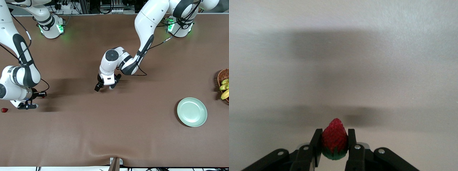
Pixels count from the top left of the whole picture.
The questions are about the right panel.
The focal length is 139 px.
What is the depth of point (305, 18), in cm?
15.0
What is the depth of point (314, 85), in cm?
17.8
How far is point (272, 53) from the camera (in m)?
0.168
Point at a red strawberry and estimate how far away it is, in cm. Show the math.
Location: (334, 138)
Edge pixels: (335, 118), (335, 159)
Apparent size = 159 - 118 = 41 px
Physical size ≈ 4.1 cm
Depth = focal length * physical size / apparent size = 139 * 4.1 / 41 = 13.9 cm
